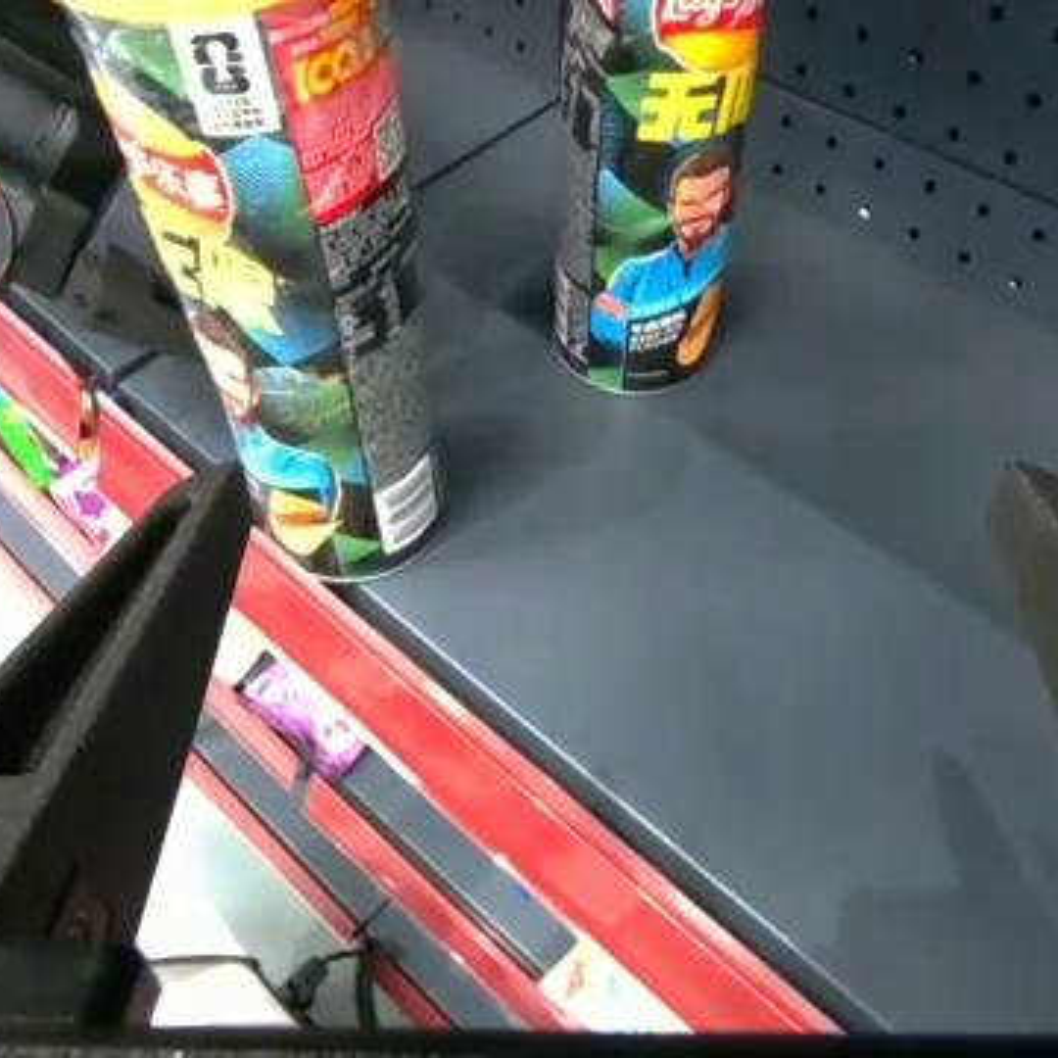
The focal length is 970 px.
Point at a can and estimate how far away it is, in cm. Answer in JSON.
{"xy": [245, 86], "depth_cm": 18.4}
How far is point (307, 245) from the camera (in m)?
0.22
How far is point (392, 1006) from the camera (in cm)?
102.5
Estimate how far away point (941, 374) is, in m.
0.40
